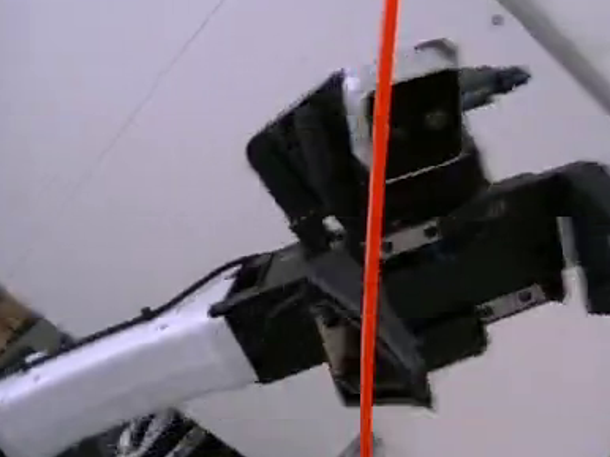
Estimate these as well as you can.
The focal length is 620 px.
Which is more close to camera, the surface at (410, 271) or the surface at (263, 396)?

the surface at (410, 271)

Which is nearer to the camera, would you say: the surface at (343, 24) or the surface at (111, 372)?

the surface at (111, 372)

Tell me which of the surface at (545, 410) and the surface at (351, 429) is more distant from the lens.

the surface at (351, 429)

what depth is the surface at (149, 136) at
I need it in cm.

88.8 cm

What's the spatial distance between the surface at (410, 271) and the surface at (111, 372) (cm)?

21.1 cm

